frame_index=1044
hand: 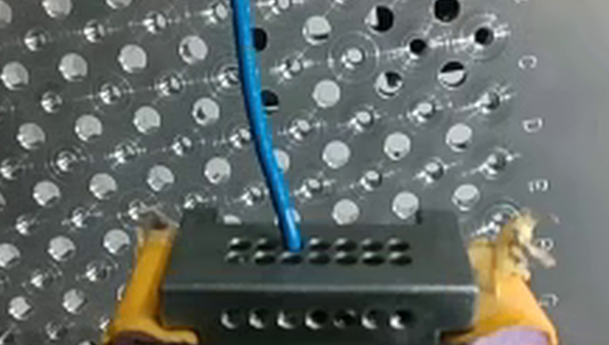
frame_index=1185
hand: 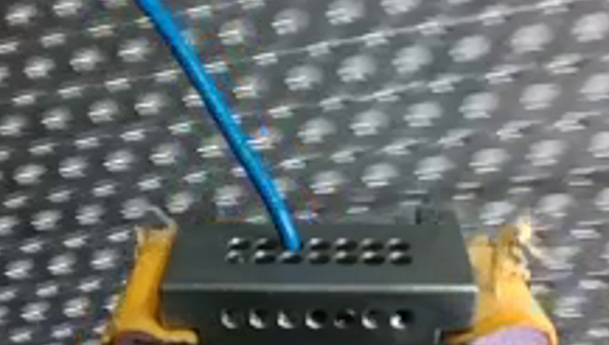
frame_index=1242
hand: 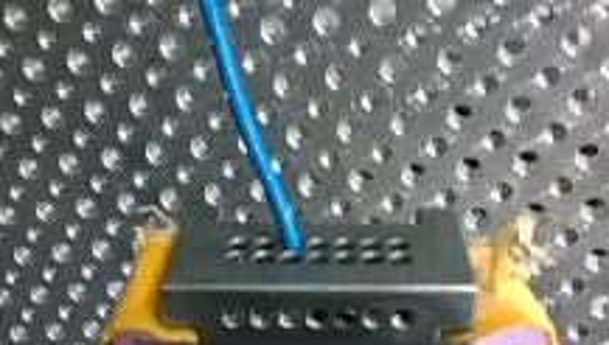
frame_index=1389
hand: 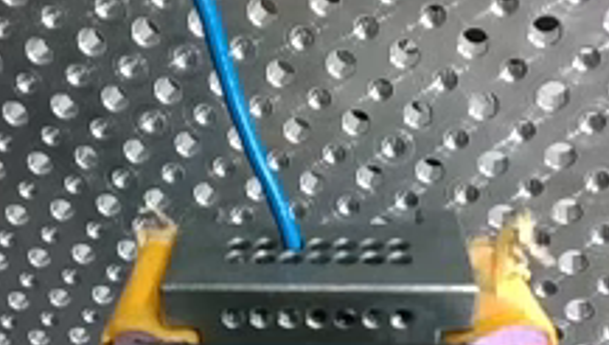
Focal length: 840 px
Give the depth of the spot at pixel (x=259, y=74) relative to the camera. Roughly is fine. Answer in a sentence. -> The spot at pixel (x=259, y=74) sits about 268 mm away.
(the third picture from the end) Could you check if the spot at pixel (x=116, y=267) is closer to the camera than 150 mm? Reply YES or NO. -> NO
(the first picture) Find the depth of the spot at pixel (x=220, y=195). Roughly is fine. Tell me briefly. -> Close to 284 mm.
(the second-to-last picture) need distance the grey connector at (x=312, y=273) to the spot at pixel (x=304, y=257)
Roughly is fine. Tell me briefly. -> 5 mm or so.
